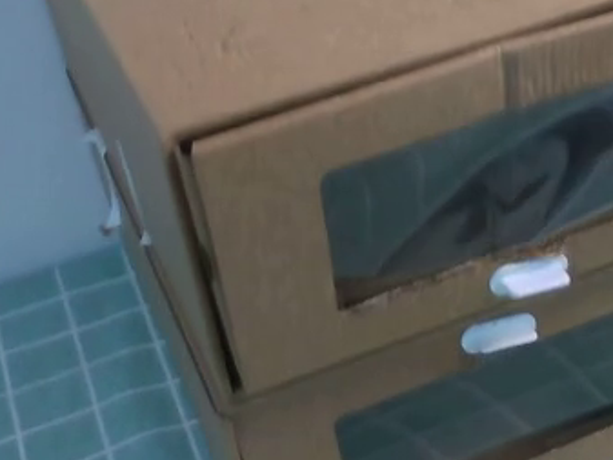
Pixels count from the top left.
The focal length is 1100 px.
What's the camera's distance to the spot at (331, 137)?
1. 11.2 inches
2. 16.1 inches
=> 2.
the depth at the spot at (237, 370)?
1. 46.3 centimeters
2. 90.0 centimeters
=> 1.
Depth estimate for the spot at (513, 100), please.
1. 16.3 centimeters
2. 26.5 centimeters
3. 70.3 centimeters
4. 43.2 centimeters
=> 4.
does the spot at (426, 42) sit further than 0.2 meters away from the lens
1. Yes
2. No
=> 1.
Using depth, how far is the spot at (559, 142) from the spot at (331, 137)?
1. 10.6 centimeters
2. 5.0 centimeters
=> 1.
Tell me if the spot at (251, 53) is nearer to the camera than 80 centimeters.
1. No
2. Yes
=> 2.
